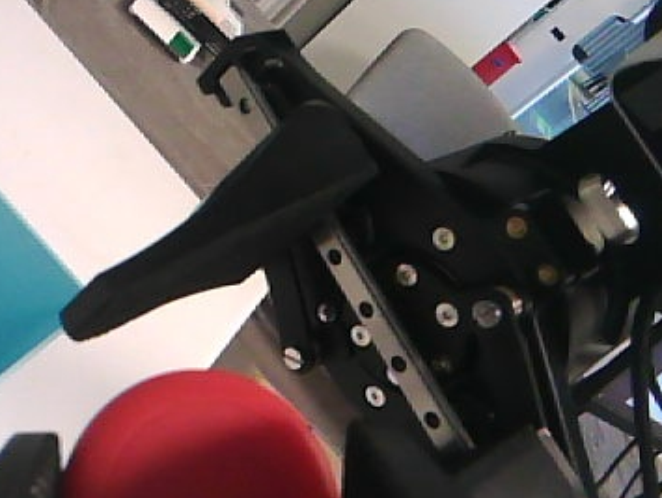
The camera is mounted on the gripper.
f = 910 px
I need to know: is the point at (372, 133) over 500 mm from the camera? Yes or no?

No.

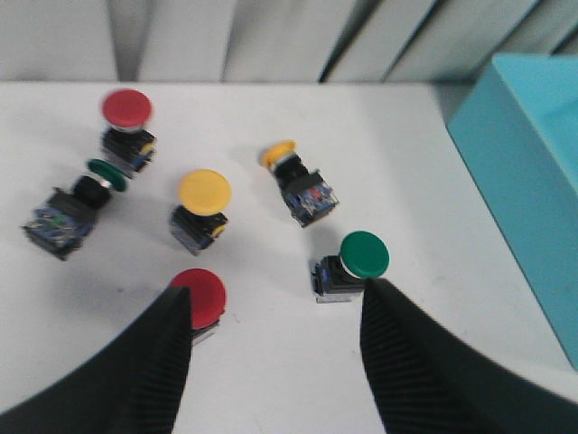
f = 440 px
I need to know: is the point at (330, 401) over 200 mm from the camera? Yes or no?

Yes.

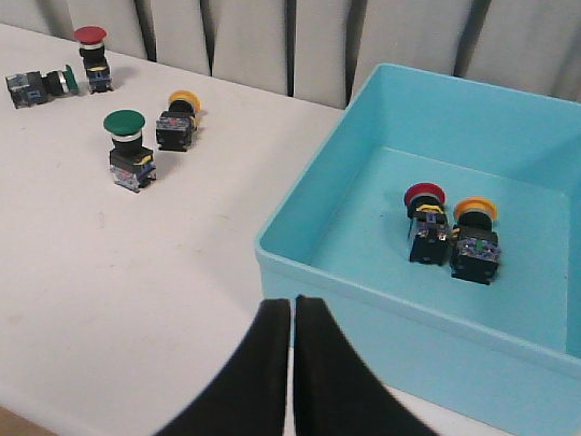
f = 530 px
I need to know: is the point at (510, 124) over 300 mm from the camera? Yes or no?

Yes.

